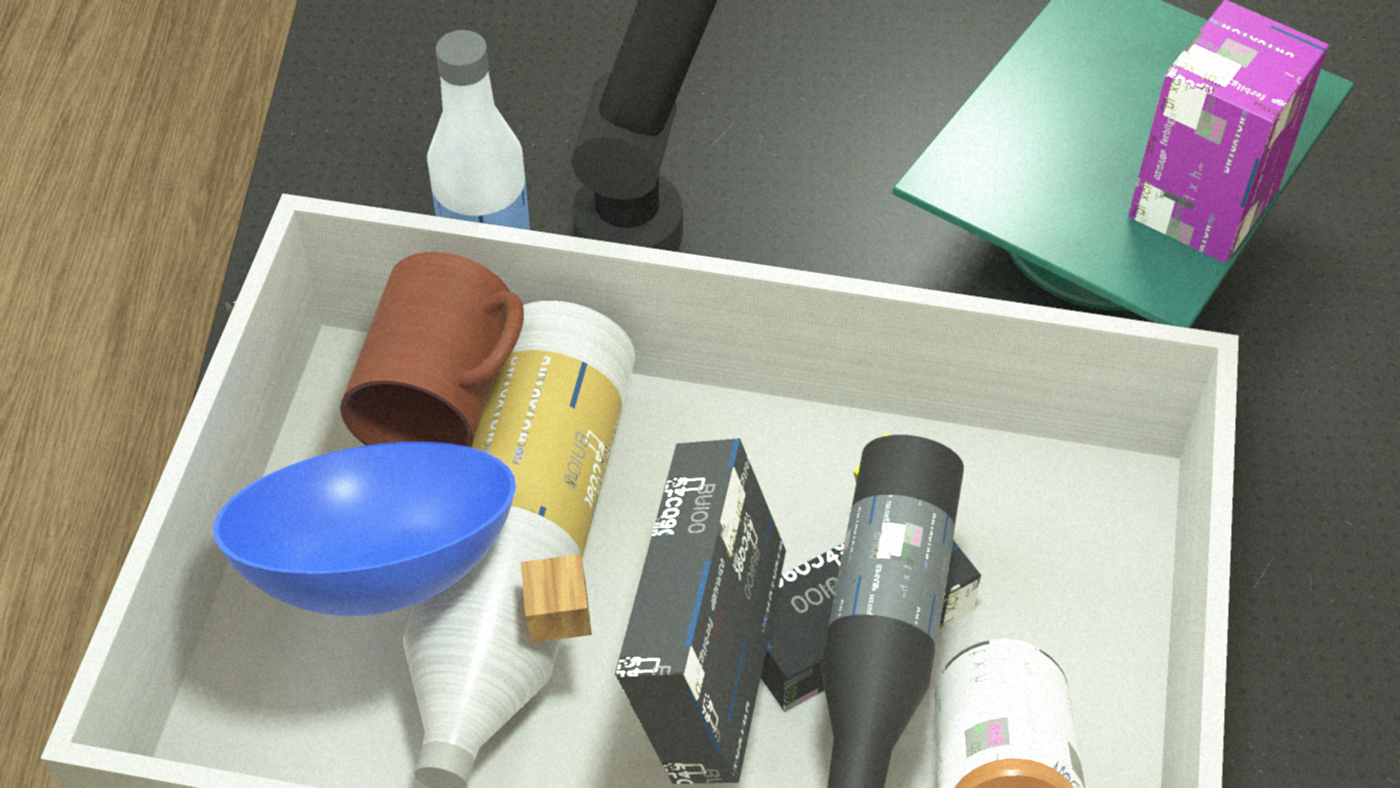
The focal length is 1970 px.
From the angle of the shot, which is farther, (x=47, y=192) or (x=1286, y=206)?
(x=47, y=192)

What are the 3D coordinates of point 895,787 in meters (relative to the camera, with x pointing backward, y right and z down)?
(-1.139, 0.113, 0.227)

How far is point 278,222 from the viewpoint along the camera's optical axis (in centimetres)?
124.0

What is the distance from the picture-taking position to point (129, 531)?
2.120 m

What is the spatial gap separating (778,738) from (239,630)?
0.334 meters

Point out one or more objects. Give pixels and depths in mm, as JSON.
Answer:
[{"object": "cube", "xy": [556, 598], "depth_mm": 1083}, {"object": "box", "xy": [1225, 129], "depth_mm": 1173}]

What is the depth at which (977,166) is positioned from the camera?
1299mm

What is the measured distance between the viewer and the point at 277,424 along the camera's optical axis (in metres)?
1.279

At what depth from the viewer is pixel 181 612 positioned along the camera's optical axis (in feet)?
3.800

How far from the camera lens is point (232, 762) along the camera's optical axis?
1.147 metres

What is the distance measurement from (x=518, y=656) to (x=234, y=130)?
1524mm

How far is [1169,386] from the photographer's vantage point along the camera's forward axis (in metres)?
1.221

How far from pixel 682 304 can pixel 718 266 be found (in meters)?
0.042

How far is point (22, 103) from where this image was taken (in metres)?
2.501

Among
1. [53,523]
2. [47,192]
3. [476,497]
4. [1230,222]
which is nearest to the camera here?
[476,497]

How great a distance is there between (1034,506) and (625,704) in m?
0.293

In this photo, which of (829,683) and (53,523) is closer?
(829,683)

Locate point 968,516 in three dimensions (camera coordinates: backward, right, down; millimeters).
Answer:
(-1250, 170, 78)
